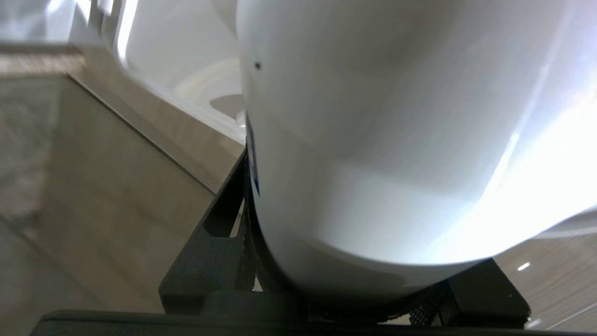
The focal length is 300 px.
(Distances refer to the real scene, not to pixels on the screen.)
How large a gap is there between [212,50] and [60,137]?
2.467ft

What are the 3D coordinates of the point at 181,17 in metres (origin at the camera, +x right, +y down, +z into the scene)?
(-0.103, -0.132, 0.264)

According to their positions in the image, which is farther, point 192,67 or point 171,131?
point 171,131

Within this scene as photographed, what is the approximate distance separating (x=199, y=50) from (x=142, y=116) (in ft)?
1.656

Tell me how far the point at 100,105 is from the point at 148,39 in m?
0.549

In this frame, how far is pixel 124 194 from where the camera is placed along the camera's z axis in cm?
80.2

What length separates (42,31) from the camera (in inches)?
10.47

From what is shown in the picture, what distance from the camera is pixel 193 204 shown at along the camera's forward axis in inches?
29.92

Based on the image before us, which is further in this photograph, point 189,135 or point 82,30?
point 189,135

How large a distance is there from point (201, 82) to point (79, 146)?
687mm

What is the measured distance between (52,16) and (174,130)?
433 mm

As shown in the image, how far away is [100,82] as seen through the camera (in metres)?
0.691

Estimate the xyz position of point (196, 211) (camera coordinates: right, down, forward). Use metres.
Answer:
(-0.262, 0.112, 0.767)

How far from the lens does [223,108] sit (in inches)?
11.71

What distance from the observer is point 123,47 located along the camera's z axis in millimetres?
287

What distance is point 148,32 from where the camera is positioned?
275 mm

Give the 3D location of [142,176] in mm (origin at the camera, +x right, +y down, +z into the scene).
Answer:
(-398, 24, 762)

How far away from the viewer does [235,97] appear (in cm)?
29.1

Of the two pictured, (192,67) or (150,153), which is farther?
(150,153)

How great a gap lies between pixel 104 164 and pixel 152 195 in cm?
14.8

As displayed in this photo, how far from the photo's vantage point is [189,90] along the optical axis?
0.295 m
